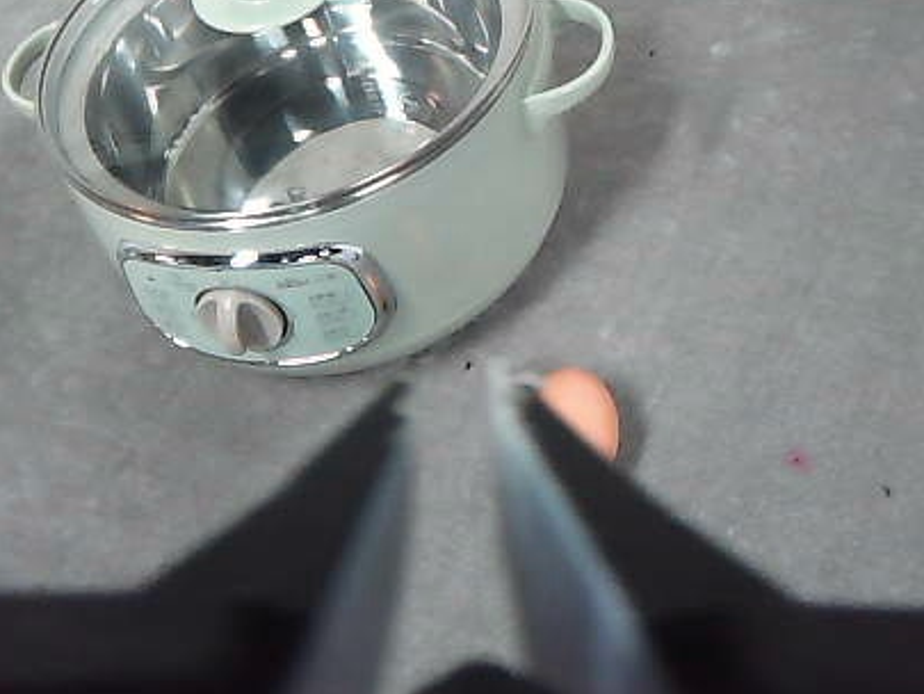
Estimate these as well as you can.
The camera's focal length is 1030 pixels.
The distance between the lens and the brown egg is forty-five centimetres.
Measured sideways from the fingers, the position of the brown egg is five centimetres right.
